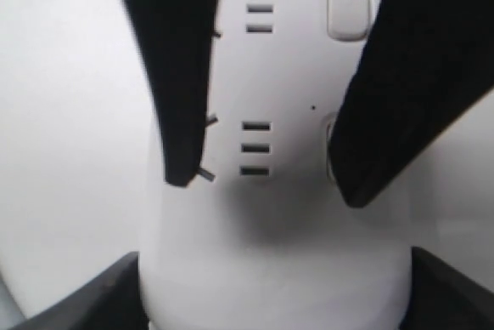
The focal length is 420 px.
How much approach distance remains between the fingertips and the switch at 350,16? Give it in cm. about 2.7 centimeters
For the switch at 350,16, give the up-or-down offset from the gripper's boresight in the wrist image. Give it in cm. up: 7.5 centimeters
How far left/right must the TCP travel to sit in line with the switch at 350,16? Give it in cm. right: 2.1 centimeters
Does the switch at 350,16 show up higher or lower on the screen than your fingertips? higher
